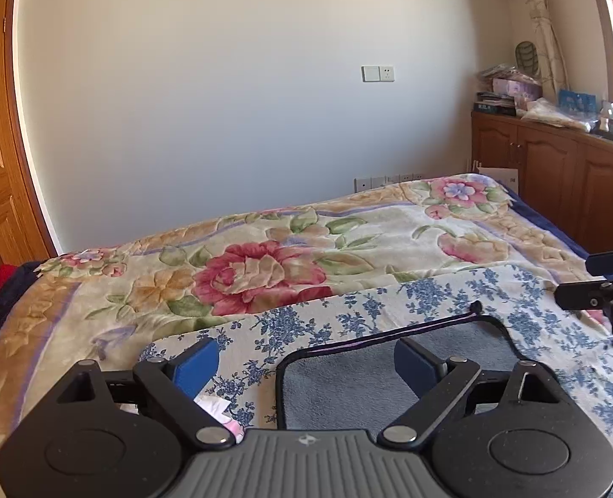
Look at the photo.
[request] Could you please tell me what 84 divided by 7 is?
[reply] It is 12.
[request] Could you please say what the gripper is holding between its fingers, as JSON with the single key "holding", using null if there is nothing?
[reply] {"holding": null}
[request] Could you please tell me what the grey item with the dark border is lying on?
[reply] It is lying on a white cloth with a blue floral pattern.
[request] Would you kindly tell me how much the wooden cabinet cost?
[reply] I can't tell from the photo.
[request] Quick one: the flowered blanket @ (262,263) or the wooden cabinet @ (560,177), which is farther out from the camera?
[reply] wooden cabinet
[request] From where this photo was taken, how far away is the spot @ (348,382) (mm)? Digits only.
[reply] 332
